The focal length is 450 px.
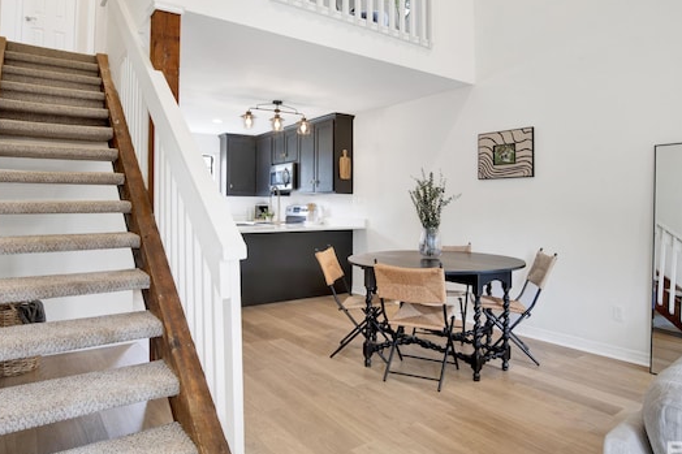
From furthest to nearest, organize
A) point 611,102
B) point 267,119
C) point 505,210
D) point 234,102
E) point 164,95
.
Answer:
point 267,119 > point 234,102 > point 505,210 > point 611,102 > point 164,95

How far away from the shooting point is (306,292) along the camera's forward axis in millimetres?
5544

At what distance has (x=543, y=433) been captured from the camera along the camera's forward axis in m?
2.25

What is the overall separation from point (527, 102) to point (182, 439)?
3.71 meters

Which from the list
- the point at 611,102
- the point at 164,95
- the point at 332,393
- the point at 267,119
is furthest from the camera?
the point at 267,119

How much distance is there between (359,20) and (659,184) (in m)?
2.52

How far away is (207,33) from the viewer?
3.21 metres

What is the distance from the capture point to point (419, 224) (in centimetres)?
498

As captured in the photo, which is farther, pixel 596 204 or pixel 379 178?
pixel 379 178

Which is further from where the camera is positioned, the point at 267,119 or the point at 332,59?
the point at 267,119

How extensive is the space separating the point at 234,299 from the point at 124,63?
254cm

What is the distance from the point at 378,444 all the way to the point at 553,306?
240cm

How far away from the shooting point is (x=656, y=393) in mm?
1002

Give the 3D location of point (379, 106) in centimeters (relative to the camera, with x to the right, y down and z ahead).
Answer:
(46, -146, 535)

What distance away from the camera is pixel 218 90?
4698 millimetres

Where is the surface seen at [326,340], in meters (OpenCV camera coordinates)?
(-0.13, 0.96, 3.82)

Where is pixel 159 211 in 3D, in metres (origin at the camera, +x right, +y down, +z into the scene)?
(-0.97, -0.08, 2.38)

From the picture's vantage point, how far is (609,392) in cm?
280

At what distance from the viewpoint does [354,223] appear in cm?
584

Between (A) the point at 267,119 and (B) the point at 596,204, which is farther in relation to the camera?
(A) the point at 267,119

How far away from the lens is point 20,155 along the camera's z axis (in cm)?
271

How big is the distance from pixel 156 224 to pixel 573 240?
10.4 ft

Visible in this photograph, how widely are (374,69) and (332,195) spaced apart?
260cm
